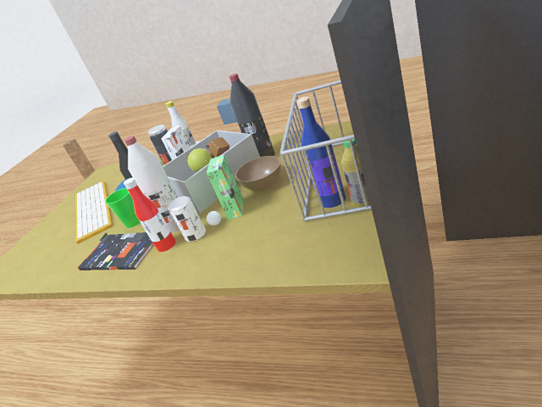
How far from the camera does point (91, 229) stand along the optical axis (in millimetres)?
1470

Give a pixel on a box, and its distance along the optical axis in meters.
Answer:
(225, 186), 1.201 meters

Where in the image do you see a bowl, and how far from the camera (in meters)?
[258,171], 1.412 meters

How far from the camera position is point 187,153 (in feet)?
4.933

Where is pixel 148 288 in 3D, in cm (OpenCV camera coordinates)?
(-32.1, 22.3, 111.0)

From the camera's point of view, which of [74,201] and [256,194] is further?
[74,201]

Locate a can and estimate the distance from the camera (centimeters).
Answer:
(187, 219), 118.2 centimeters

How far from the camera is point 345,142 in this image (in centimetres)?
102.1

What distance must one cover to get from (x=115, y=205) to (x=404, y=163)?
899 mm

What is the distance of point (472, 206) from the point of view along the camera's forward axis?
6.163 ft

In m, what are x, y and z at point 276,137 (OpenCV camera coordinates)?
(0.021, -0.256, 1.648)

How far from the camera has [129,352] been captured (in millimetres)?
2103

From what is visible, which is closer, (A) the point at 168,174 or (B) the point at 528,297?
(A) the point at 168,174

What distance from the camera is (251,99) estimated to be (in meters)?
1.401

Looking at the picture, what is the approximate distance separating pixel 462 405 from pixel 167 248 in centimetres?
109.4

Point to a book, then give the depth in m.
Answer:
[118,252], 1.291 m

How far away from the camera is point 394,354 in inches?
64.21

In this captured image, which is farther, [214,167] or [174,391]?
[174,391]

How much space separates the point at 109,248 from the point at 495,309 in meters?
1.448

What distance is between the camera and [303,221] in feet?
3.718

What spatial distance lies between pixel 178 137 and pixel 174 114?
0.192 meters
